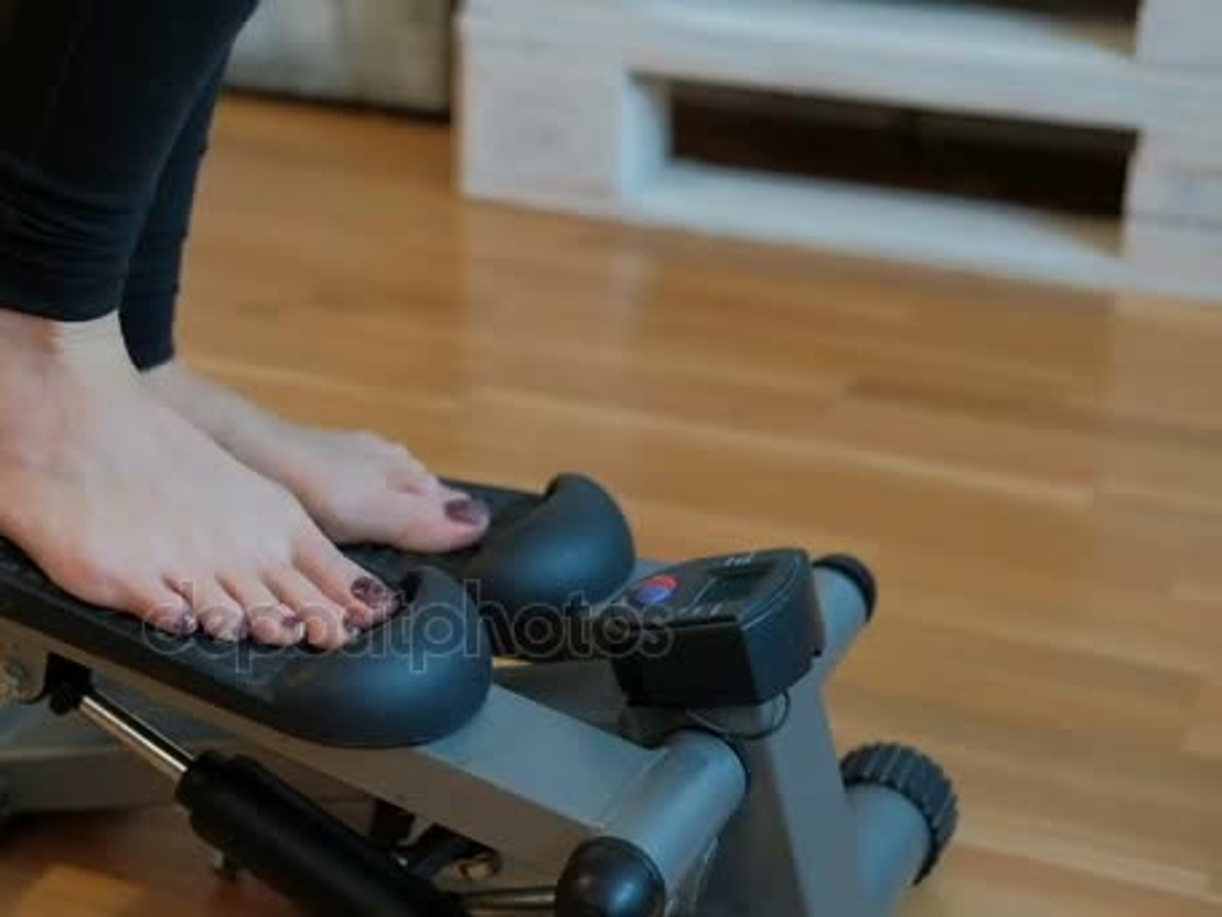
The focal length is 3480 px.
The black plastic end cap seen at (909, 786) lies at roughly 1.43m from the camera.
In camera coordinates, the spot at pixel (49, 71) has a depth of 1.26m.
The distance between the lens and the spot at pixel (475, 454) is 1.82m.
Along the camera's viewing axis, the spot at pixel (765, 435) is 1.84m out.
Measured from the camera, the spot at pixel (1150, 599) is 1.66m away.
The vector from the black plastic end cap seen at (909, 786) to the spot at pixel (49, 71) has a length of 0.47m.
